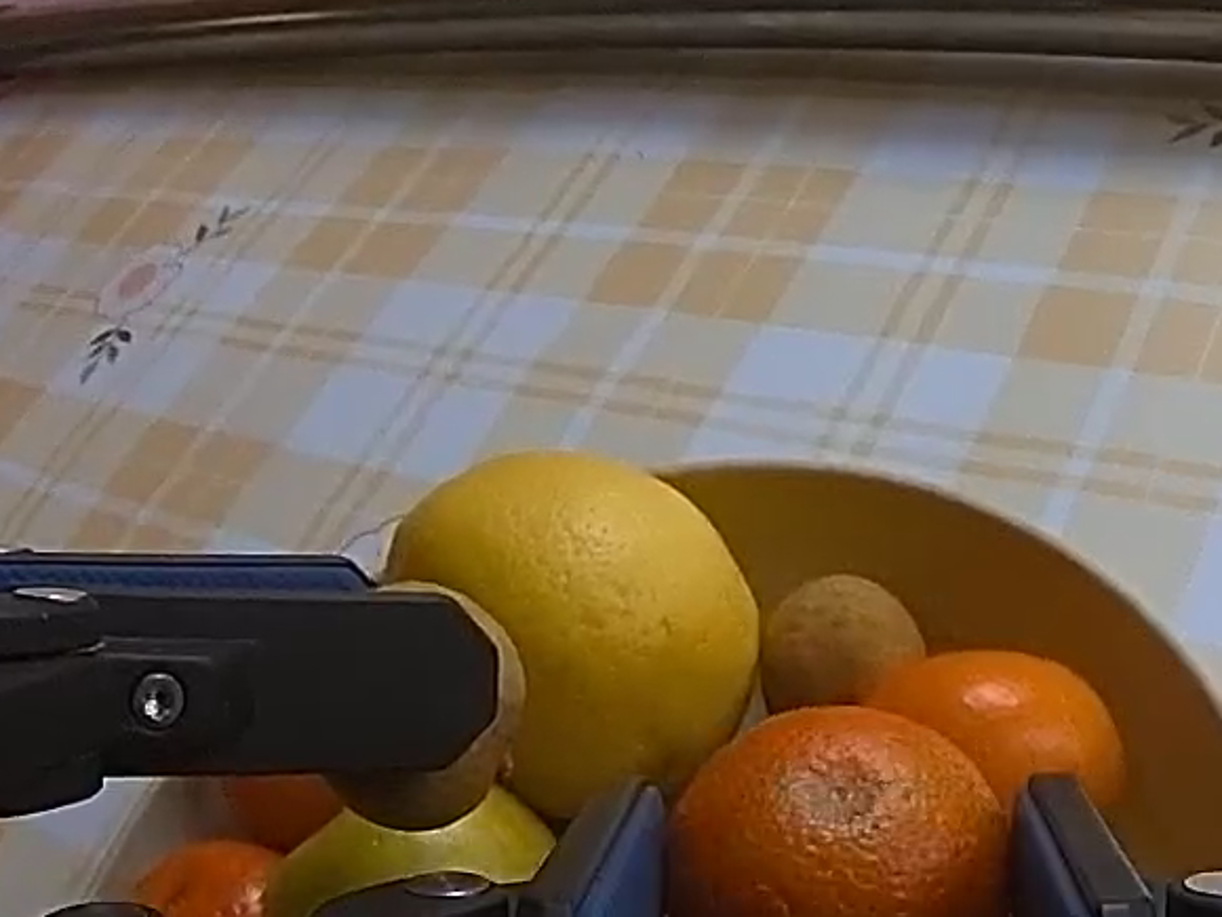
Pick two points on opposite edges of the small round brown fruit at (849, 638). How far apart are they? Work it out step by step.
Actual span ≈ 2.4 cm
Endpoints: (761, 649), (920, 630)
Apparent span = √((920 − 761)² + (649 − 630)²) = 160 px
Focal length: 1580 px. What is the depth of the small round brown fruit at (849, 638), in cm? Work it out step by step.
Distance from the camera = focal length × actual span / apparent span = 1580 × 2.4 / 160 = 23.7 cm
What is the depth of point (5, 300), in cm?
44.1
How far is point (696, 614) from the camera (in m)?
0.225
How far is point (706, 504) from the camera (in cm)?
26.0
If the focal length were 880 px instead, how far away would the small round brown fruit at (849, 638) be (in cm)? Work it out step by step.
Distance from the camera = focal length × actual span / apparent span = 880 × 2.4 / 160 = 13.2 cm
